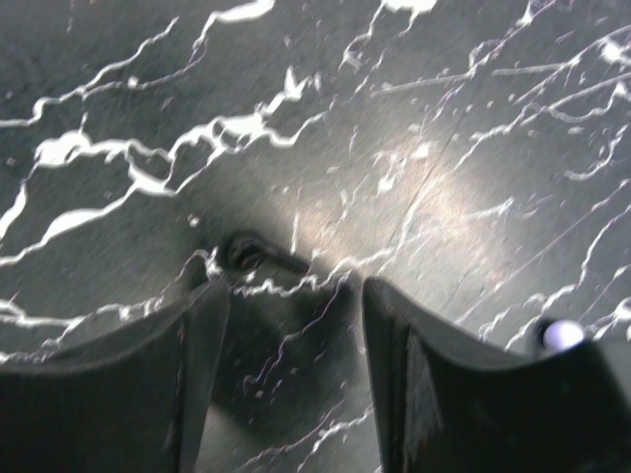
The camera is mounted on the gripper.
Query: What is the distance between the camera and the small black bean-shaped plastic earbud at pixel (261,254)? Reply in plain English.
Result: The camera sees the small black bean-shaped plastic earbud at pixel (261,254) at a depth of 160 millimetres.
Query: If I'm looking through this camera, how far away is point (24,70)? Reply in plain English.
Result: In camera coordinates, point (24,70) has a depth of 150 millimetres.
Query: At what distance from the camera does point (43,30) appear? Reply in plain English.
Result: Seen from the camera, point (43,30) lies at a depth of 151 millimetres.
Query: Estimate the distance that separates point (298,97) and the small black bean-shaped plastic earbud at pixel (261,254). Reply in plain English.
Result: distance from point (298,97) to the small black bean-shaped plastic earbud at pixel (261,254) is roughly 68 millimetres
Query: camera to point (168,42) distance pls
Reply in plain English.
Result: The range from the camera to point (168,42) is 157 millimetres.
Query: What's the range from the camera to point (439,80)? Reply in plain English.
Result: Judging by eye, point (439,80) is 173 millimetres from the camera.
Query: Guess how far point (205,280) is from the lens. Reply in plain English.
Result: Point (205,280) sits 158 millimetres from the camera.
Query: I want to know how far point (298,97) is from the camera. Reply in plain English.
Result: The photo places point (298,97) at a depth of 164 millimetres.
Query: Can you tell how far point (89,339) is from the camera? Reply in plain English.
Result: Point (89,339) sits 152 millimetres from the camera.
